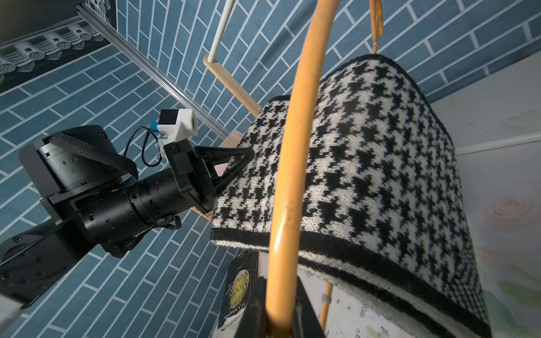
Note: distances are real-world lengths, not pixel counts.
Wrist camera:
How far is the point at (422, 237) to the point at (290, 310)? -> Approx. 14 cm
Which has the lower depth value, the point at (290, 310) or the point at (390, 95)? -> The point at (290, 310)
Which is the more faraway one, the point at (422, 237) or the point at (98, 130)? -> The point at (98, 130)
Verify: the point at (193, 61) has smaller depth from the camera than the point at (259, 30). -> Nope
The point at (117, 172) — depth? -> Approx. 21 cm
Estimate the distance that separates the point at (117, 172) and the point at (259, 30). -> Approx. 51 cm
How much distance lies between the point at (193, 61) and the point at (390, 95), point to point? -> Approx. 71 cm
